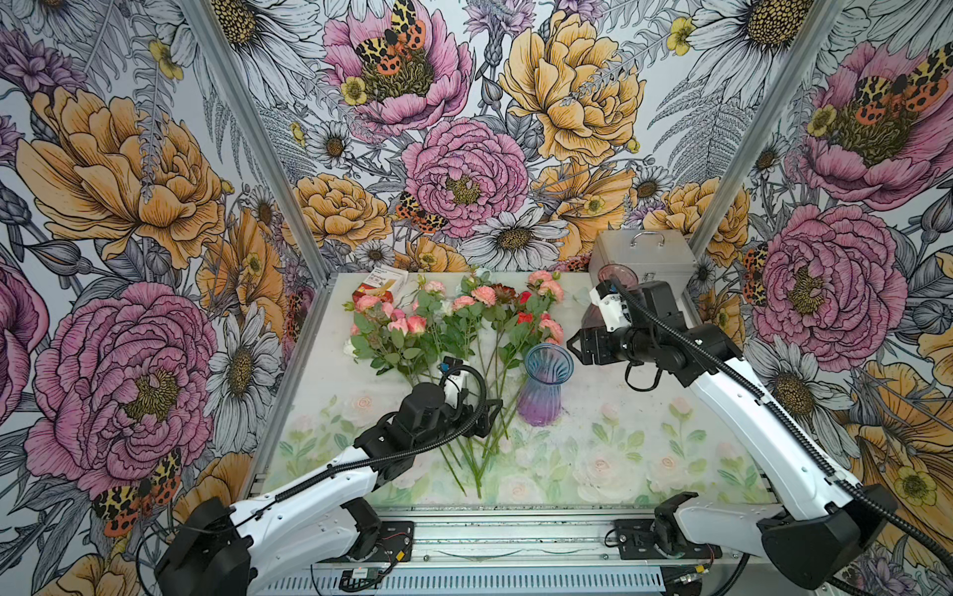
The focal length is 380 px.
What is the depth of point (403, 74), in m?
0.827
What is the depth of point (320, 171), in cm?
99.8
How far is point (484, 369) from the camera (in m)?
0.996
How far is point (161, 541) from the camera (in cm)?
65.4
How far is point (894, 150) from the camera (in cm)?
62.4
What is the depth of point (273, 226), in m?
1.001
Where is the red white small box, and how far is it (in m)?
(384, 281), 1.165 m
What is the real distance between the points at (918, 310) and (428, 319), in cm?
97.3
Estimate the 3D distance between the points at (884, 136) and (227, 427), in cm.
136.6
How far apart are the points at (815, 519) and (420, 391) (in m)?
0.514
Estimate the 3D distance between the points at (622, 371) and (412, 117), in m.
0.835
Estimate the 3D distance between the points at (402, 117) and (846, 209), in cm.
93.6
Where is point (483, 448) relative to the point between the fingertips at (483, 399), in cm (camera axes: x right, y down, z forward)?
-0.1, 13.3, 7.5
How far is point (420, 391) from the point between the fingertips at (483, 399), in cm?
21.2
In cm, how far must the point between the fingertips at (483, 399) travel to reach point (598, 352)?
27.7
